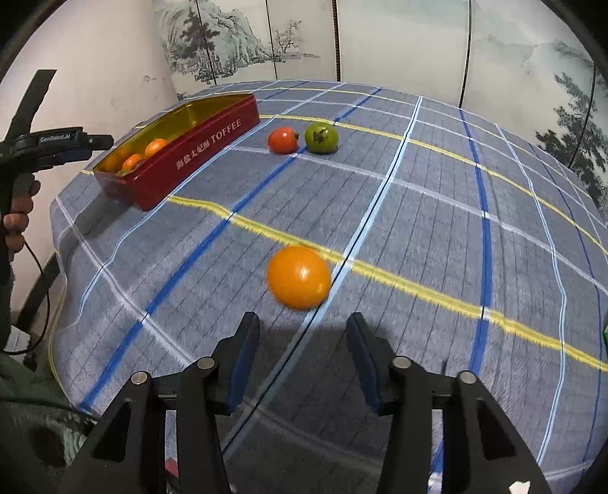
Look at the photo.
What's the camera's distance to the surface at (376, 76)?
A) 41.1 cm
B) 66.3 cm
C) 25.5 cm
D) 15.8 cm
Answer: B
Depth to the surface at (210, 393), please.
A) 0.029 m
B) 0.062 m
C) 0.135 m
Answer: B
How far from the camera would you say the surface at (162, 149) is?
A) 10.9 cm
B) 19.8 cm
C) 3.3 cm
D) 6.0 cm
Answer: B
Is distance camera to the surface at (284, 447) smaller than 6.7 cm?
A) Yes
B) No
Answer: B
